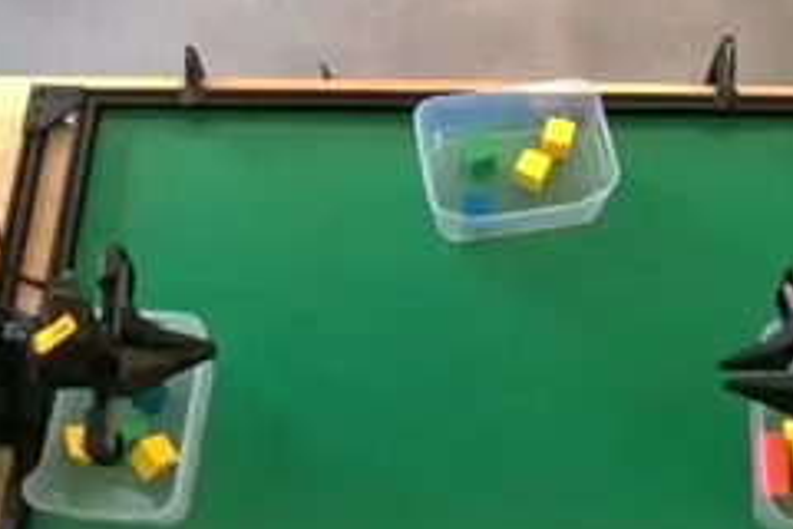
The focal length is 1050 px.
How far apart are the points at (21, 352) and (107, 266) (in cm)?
9.6
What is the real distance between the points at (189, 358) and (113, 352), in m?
0.06
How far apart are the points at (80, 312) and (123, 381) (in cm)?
6.8
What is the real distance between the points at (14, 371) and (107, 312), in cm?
8.5
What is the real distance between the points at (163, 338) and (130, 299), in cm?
7.6
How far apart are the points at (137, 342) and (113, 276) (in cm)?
5.8
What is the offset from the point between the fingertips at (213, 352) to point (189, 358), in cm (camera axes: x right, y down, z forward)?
-1.6, 0.4, -1.3
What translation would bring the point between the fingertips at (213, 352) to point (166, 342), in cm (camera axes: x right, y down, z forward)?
-3.6, -0.9, -1.2
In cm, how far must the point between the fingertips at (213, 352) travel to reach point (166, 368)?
4.0
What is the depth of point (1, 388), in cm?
85.1
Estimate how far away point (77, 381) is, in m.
0.85
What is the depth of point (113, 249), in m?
0.88
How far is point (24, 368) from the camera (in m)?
0.84
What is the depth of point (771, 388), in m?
0.85
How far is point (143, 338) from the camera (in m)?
0.86
